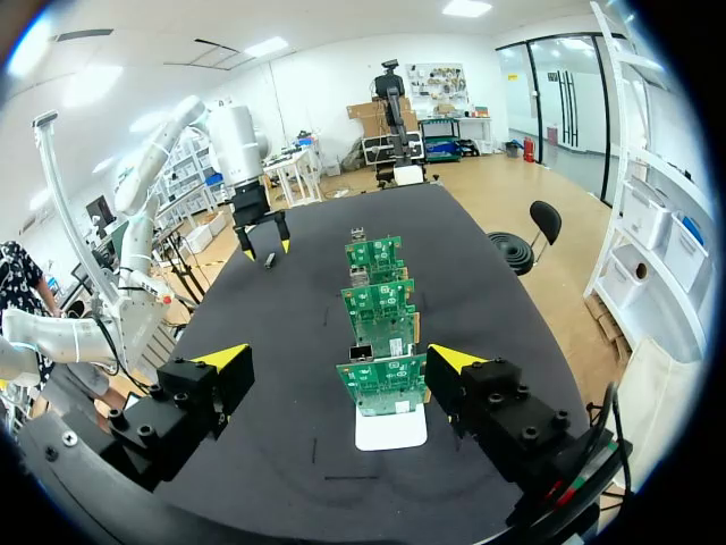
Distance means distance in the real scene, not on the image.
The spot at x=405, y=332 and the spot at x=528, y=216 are two hundred thirty-two centimetres apart.
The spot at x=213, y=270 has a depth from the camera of two hundred twenty-nine centimetres.
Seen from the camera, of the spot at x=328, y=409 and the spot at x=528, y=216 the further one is the spot at x=528, y=216.
